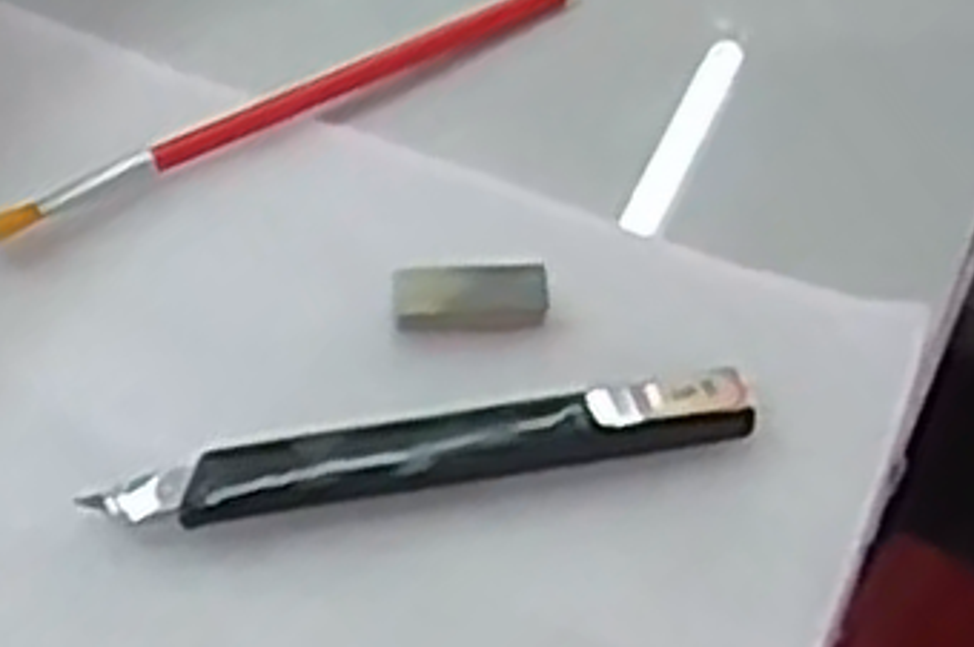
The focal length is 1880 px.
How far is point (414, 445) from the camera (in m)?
0.384
